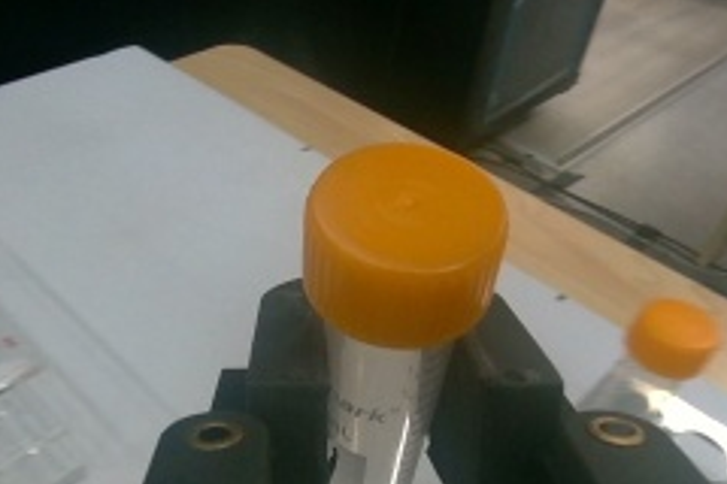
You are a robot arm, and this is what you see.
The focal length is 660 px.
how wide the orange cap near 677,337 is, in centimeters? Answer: Close to 2.0 centimeters.
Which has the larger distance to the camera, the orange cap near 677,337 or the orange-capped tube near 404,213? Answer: The orange cap is further away.
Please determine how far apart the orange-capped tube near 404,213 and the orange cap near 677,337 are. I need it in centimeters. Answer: I get 13.2 centimeters.
